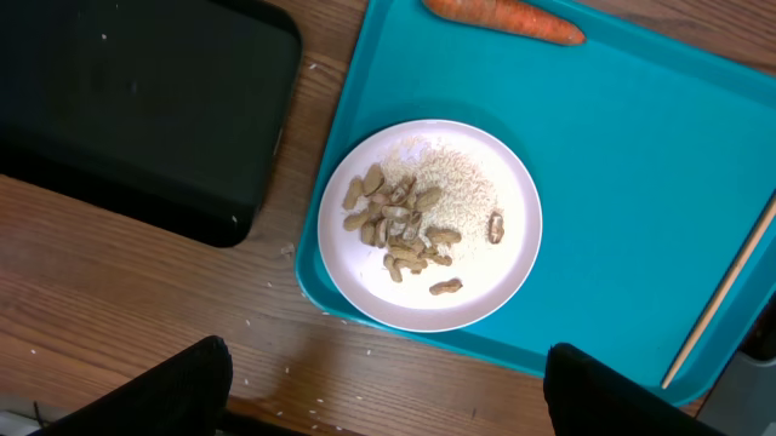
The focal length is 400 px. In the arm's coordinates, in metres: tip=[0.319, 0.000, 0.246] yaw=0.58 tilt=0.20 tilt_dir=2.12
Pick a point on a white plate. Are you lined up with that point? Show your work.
White plate: pixel (408, 309)
Where the gripper would land: (387, 185)
Gap right in the image ~ 0.020 m
Gap up in the image ~ -0.117 m
Image right, in the arm's axes = (cos(yaw), sin(yaw)) = (cos(0.58), sin(0.58)) = (0.836, 0.548)
Image up, in the arm's axes = (-sin(yaw), cos(yaw)) = (-0.548, 0.836)
Move = gap right * image right + gap up * image up = 0.020 * (0.836, 0.548) + (-0.117) * (-0.548, 0.836) = (0.081, -0.087) m
Target = tip + move = (0.319, 0.000) + (0.081, -0.087) = (0.400, -0.087) m
Length of the move = sqrt(0.081**2 + (-0.087)**2) = 0.119 m
Lined up (within 0.02 m)? 0.119 >= 0.02, so no
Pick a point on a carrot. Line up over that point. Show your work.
Carrot: pixel (540, 28)
Where the gripper would land: (387, 185)
Gap right in the image ~ 0.112 m
Gap up in the image ~ 0.119 m
Image right, in the arm's axes = (cos(yaw), sin(yaw)) = (cos(0.58), sin(0.58)) = (0.836, 0.548)
Image up, in the arm's axes = (-sin(yaw), cos(yaw)) = (-0.548, 0.836)
Move = gap right * image right + gap up * image up = 0.112 * (0.836, 0.548) + 0.119 * (-0.548, 0.836) = (0.028, 0.161) m
Target = tip + move = (0.319, 0.000) + (0.028, 0.161) = (0.347, 0.161) m
Length of the move = sqrt(0.028**2 + 0.161**2) = 0.163 m
Lined up before the move (within 0.02 m)? 0.163 >= 0.02, so no
